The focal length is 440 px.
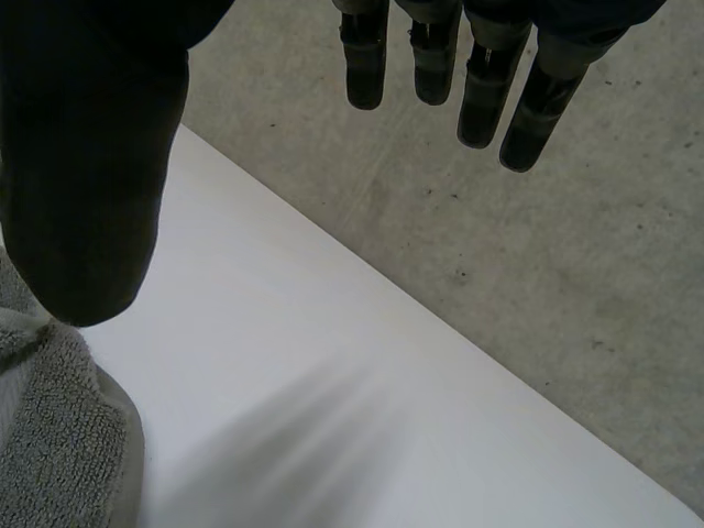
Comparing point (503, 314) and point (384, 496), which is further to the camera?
point (503, 314)

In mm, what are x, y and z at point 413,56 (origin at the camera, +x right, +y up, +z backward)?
(98, 308, -651)

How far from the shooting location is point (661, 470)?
572 mm

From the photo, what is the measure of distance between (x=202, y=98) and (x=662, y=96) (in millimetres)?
746

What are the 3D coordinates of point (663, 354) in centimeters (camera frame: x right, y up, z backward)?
(40.9, -12.2, -55.6)

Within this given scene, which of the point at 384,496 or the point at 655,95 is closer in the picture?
the point at 384,496

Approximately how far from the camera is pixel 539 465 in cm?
45.6

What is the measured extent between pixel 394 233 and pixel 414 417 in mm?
343

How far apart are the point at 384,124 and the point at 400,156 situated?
5.8 cm

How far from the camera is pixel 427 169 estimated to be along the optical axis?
0.664 metres

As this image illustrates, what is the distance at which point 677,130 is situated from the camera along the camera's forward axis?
0.523 metres

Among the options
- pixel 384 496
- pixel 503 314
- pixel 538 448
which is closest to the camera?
pixel 384 496

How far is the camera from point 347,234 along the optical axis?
2.417 feet

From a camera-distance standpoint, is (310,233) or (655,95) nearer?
(655,95)

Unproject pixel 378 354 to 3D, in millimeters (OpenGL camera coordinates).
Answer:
(34, -105, -483)

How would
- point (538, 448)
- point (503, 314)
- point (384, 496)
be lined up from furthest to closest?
point (503, 314), point (538, 448), point (384, 496)

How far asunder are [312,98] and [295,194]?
0.542 ft

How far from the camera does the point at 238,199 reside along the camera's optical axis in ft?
2.166

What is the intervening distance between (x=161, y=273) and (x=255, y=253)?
147 mm

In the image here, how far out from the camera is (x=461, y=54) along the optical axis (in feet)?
2.033

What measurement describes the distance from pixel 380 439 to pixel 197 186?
437 millimetres

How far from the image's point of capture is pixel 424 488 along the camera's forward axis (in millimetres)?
344

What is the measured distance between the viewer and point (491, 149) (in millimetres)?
619
